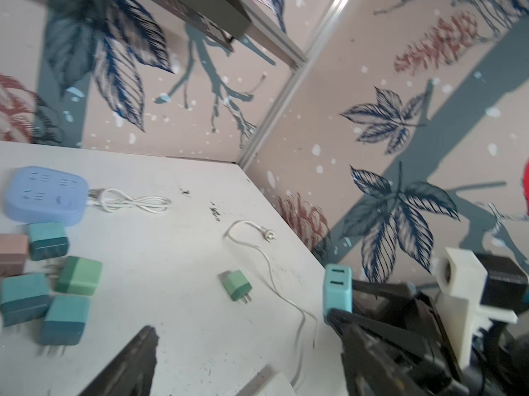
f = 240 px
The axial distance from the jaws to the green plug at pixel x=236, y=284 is 0.285 meters.
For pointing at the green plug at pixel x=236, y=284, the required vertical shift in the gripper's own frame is down.
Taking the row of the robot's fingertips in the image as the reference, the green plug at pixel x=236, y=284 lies above it.
